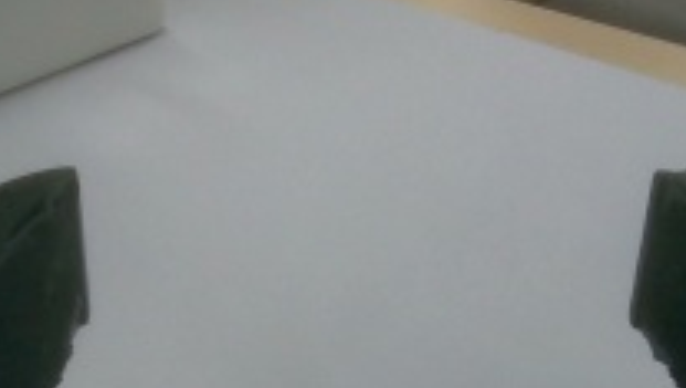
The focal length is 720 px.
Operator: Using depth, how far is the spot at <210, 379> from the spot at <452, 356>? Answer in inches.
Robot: 3.3 inches
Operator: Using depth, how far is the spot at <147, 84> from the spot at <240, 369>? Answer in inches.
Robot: 8.4 inches
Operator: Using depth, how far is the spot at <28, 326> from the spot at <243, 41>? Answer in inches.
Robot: 15.3 inches
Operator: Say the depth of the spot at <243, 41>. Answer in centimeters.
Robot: 44.7 centimeters
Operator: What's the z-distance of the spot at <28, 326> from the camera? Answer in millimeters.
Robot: 77 millimeters
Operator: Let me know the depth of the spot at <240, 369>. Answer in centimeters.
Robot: 24.7 centimeters
